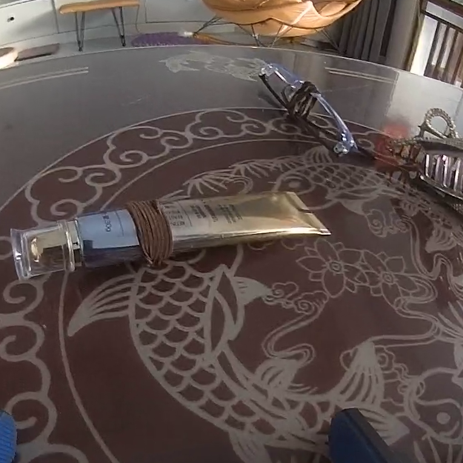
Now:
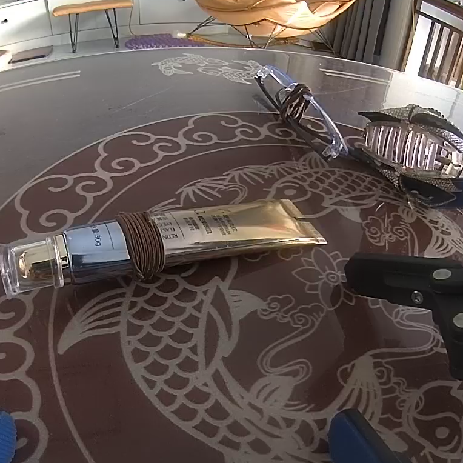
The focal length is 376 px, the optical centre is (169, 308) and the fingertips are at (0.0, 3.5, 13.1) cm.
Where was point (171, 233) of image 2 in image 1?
[179, 220]
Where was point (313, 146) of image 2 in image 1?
[320, 141]
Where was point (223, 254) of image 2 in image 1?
[229, 242]
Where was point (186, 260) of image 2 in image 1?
[193, 247]
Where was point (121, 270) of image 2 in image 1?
[130, 256]
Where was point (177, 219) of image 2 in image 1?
[185, 207]
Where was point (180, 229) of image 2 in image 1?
[187, 217]
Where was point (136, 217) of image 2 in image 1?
[145, 205]
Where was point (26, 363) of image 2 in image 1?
[36, 345]
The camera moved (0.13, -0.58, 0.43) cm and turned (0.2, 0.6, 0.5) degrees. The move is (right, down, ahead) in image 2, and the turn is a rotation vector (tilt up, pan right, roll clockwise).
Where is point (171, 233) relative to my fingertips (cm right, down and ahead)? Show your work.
In image 1: (179, 220)
Lens distortion: small
Corrected for the turn = (179, 220) rotated by (-0.2, -0.6, -0.5) degrees = (174, 221)
Shift in y = 221 - 233 = -12 px
Pixels from centre = 221 - 308 = -87 px
Depth = (focal length · move down - pixels from centre · move ahead) / shift = (376 · (-0.58) - (-87) · 0.43) / (-12) = (-218.08 - (-37.41)) / (-12) = -180.67 / (-12) = 15.1 cm
Right of the camera = (x - centre x) · depth / focal length = (171 - 169) · 15.1 / 376 = 0.1 cm
Down from the camera = (y - centre y) · depth / focal length = (233 - 308) · 15.1 / 376 = -3.0 cm
Offset = (right, down, depth) - fingertips = (0.1, -3.0, 15.1) - (0.0, 3.5, 13.1) = (0.1, -6.5, 2.0) cm
Would closing now pinch that exact spot? no
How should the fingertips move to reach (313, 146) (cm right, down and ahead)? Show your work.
In image 1: (320, 141)
Lens distortion: too large to triangulate
Estimated depth ≈ 23.4 cm
Right of the camera ≈ 10.2 cm
Down from the camera ≈ -11.5 cm
Offset = (right, down, depth) - fingertips = (10.2, -11.5, 23.4) - (0.0, 3.5, 13.1) = (10.2, -15.0, 10.3) cm
Would closing now pinch that exact spot? no
